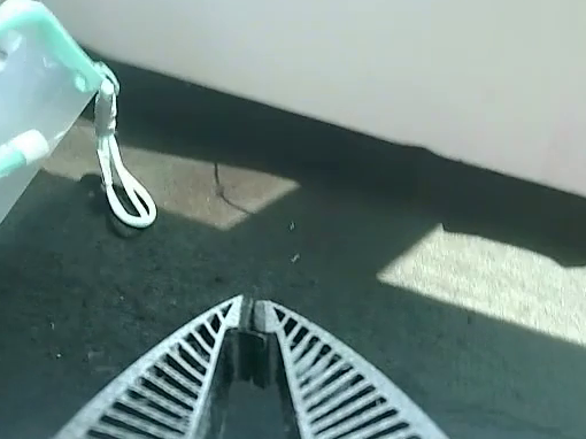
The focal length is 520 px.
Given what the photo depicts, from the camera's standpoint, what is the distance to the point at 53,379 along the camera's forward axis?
34.6 centimetres

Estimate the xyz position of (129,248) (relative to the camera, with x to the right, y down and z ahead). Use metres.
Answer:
(-0.131, 0.023, 0.414)

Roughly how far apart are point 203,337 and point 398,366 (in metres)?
0.297

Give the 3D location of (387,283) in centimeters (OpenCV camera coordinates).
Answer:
(7.8, 5.2, 42.2)

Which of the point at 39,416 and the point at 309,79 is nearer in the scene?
the point at 39,416

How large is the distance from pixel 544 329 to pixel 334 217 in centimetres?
19.2

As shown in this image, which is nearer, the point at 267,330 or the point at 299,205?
the point at 267,330

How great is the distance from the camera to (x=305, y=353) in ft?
0.355

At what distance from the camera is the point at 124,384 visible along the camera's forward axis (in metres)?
0.094

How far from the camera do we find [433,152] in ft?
1.716

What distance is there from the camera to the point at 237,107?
20.66 inches

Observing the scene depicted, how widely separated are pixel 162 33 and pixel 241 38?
0.270 feet

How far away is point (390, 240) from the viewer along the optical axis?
448 millimetres

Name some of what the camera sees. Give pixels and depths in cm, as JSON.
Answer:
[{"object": "white wall", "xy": [398, 60], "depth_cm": 51.5}]

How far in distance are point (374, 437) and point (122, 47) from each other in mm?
544

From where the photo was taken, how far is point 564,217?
0.488 metres

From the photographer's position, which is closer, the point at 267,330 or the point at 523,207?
the point at 267,330

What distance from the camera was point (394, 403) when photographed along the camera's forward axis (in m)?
0.091
